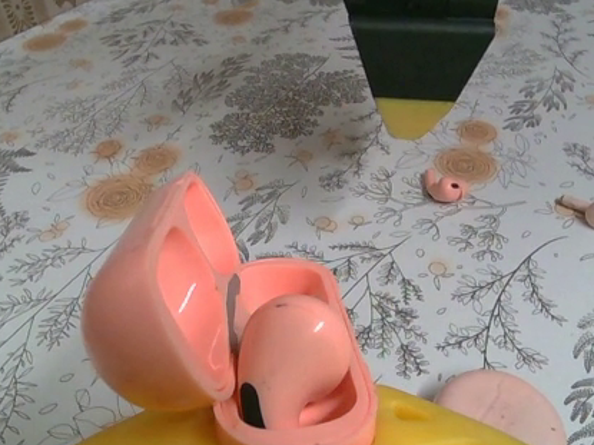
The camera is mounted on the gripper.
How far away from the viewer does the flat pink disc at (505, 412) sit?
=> Depth: 21.0 cm.
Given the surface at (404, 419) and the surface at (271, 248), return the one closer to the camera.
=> The surface at (404, 419) is nearer the lens.
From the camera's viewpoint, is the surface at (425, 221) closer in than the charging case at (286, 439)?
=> Nope
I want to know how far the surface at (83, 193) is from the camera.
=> The camera is 34.7 cm from the surface at (83, 193).
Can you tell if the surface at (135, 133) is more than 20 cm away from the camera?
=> Yep
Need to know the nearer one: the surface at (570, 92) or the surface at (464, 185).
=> The surface at (464, 185) is nearer.
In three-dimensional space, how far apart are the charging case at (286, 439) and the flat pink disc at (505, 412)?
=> Straight line: 17.2 cm.
